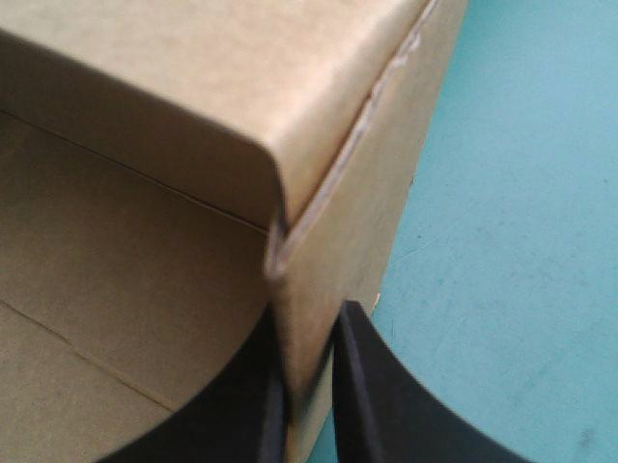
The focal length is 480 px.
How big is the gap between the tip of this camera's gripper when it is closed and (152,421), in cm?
12.8

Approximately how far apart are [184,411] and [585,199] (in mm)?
273

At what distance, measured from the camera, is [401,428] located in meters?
0.07

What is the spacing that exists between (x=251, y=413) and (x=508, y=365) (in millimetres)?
197

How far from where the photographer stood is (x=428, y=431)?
0.220 ft

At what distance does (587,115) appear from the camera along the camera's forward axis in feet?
1.00

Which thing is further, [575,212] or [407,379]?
[575,212]

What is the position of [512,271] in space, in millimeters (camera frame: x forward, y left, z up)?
(256, -109, -33)

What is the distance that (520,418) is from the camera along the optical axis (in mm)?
221

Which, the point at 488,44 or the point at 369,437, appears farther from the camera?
the point at 488,44

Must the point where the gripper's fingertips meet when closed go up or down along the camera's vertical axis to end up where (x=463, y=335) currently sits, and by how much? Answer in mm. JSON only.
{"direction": "down", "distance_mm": 31}

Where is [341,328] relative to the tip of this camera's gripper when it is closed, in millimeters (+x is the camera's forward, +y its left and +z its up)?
(-21, -6, 7)

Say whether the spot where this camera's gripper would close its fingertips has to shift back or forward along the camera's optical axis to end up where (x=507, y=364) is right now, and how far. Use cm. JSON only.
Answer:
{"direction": "forward", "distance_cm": 11.0}

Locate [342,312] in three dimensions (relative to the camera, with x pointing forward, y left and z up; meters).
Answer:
(0.109, -0.008, -0.024)

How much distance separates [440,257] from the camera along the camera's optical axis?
260 millimetres

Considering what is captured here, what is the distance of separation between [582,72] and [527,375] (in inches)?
8.29

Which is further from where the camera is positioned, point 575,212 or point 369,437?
point 575,212

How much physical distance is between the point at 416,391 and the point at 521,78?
29.7 cm

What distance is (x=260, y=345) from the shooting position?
0.307 feet

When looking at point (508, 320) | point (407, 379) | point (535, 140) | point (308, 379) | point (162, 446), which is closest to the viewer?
point (162, 446)

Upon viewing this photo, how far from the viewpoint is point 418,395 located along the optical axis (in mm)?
78

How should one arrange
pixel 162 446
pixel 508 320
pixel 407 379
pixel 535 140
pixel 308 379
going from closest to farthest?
pixel 162 446 → pixel 407 379 → pixel 308 379 → pixel 508 320 → pixel 535 140

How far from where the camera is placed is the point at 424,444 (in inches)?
2.49

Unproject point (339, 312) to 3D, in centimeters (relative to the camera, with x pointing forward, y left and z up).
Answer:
(10.9, -0.7, -2.4)

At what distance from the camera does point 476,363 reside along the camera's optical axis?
0.764 ft

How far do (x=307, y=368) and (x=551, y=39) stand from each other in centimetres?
33.1

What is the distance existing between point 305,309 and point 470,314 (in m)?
0.18
